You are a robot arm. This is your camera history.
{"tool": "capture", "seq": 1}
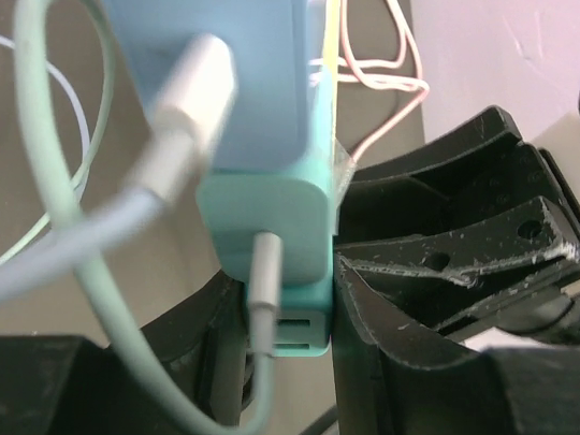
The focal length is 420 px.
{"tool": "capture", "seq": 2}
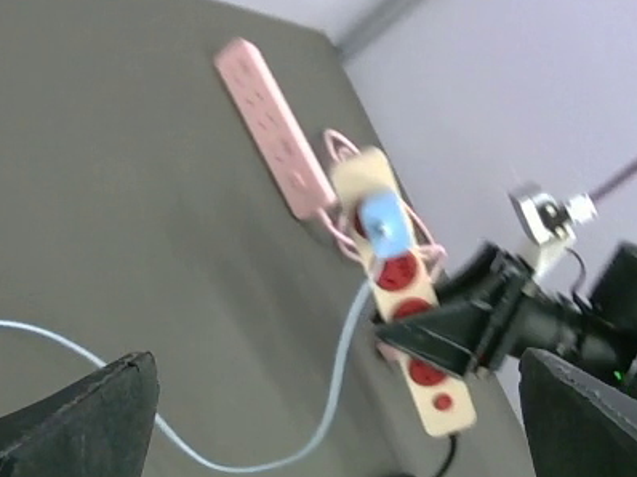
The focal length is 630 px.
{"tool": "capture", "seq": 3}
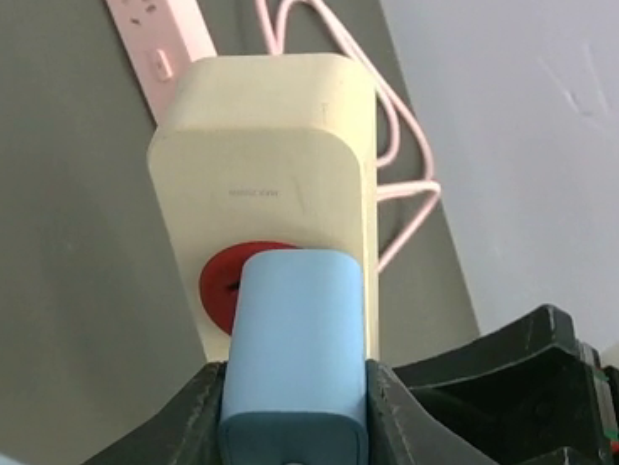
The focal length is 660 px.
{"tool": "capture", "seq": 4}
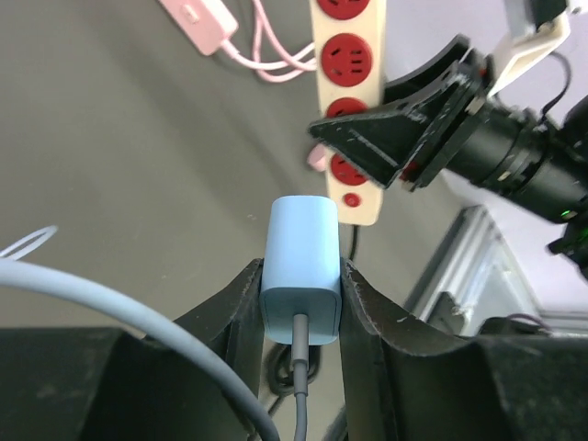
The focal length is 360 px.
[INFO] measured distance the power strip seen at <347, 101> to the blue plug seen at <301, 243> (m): 0.171
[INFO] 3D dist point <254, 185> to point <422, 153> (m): 0.197
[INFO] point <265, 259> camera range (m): 0.135
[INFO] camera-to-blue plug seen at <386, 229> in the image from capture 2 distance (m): 0.447
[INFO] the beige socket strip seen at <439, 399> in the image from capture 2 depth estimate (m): 0.519
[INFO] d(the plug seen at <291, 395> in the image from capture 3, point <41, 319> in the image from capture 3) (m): 0.249
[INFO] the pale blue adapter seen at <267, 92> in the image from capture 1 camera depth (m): 0.070
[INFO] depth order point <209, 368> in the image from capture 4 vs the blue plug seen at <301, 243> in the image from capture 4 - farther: blue plug seen at <301, 243> in the image from capture 4
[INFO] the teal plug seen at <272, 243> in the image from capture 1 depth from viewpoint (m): 0.098
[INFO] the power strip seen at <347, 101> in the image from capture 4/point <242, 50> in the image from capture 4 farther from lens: point <242, 50> in the image from capture 4
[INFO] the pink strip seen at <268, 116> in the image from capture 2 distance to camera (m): 0.679
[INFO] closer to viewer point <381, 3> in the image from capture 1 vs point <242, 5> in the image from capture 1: point <242, 5> in the image from capture 1
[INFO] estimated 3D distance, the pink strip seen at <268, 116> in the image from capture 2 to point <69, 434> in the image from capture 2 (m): 0.600
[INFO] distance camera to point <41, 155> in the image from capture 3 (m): 0.347
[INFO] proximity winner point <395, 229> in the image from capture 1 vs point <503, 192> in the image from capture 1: point <503, 192> in the image from capture 1
